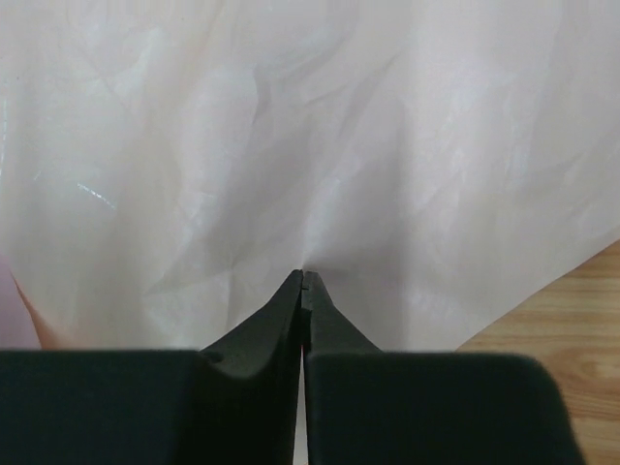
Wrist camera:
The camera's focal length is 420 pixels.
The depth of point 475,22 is 13.5 cm.
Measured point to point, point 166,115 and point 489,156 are 12.0 cm apart.
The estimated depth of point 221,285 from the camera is 15.9 cm.
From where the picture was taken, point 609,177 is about 13.5 cm away.
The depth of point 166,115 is 16.1 cm.
